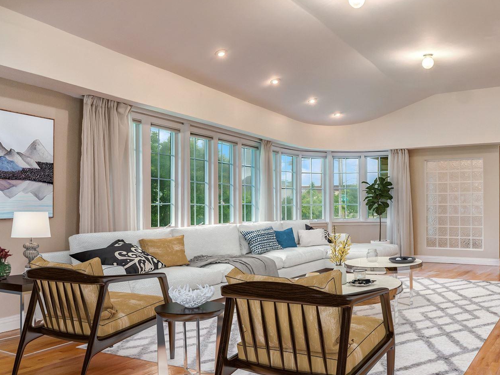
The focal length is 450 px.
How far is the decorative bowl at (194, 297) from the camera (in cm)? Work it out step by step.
Edges: (168, 292), (214, 293)
Actual size ≈ 27.1 cm
Size in pixels = √((214 - 168)² + (293 - 292)²) = 46 px
Distance = focal length · actual size / size in pixels = 450 · 27.1 / 46 = 265.1 cm
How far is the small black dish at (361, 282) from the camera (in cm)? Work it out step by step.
Edges: (347, 282), (375, 281)
Actual size ≈ 25.5 cm
Size in pixels = √((375 - 347)² + (282 - 281)²) = 28 px
Distance = focal length · actual size / size in pixels = 450 · 25.5 / 28 = 409.8 cm
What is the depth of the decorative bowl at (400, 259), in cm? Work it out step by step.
Edges: (388, 259), (416, 259)
Actual size ≈ 32.3 cm
Size in pixels = 416 - 388 = 28 px
Distance = focal length · actual size / size in pixels = 450 · 32.3 / 28 = 519.1 cm
